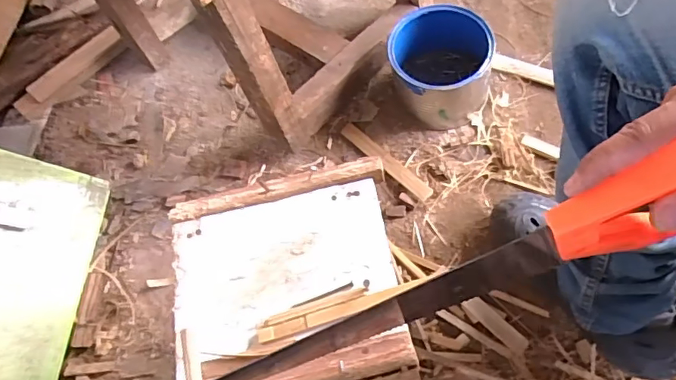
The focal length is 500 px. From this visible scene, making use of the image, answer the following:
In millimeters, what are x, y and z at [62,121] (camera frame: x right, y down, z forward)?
(-464, -119, 901)

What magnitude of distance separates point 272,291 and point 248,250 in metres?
0.04

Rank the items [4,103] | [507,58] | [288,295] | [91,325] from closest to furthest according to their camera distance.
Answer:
[288,295]
[91,325]
[507,58]
[4,103]

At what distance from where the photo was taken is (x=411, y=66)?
0.83m

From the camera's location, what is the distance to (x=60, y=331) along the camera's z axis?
663mm

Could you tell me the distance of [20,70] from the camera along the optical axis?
0.91m

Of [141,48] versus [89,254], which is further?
[141,48]

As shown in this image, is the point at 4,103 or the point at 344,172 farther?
the point at 4,103

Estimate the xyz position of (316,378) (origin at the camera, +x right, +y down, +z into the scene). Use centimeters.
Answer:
(-1.3, 12.9, 35.9)

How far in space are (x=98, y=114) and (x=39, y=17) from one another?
263 millimetres

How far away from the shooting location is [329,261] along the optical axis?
41.8 cm

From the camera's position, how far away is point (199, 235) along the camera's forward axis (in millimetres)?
443

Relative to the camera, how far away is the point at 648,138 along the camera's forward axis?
0.23 meters

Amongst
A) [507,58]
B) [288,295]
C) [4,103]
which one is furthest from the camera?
[4,103]

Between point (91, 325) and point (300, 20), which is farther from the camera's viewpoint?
point (300, 20)

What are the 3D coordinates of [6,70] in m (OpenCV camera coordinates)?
(-0.563, -0.207, 0.913)

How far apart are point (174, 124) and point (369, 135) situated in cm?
32.8

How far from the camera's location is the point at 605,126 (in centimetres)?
43.9

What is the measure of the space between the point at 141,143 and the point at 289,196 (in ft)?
1.67

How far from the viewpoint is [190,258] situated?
1.435 ft

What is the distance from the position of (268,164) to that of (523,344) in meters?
0.45

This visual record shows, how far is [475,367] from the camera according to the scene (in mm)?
637

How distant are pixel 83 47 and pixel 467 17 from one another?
66.0 centimetres
